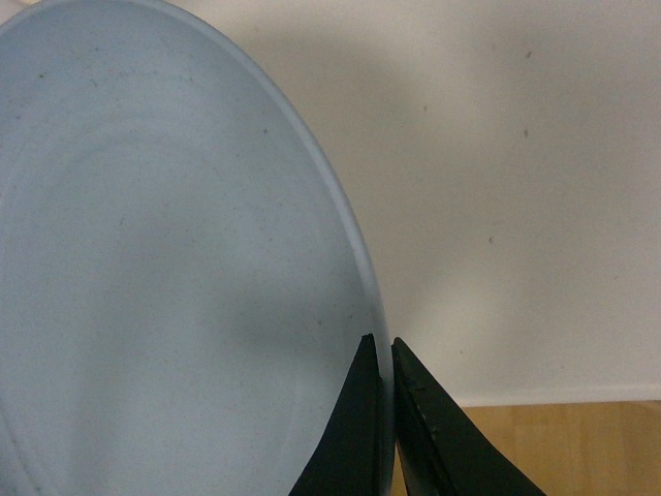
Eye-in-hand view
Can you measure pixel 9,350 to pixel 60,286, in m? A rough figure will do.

0.04

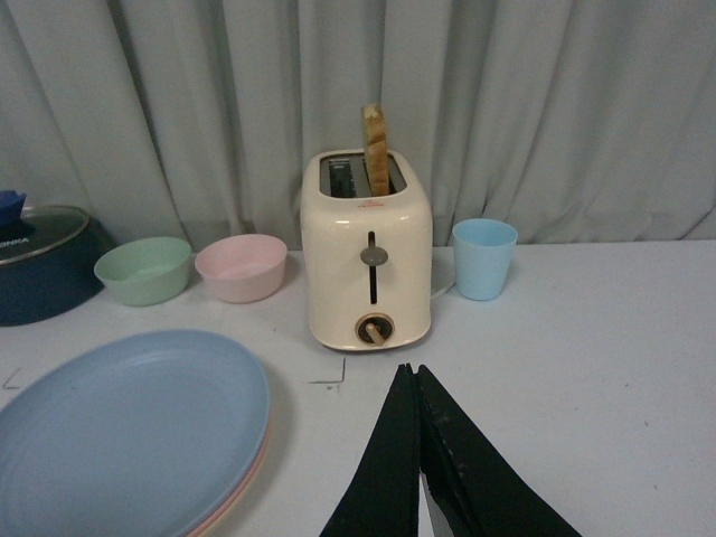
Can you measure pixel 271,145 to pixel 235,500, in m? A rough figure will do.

0.40

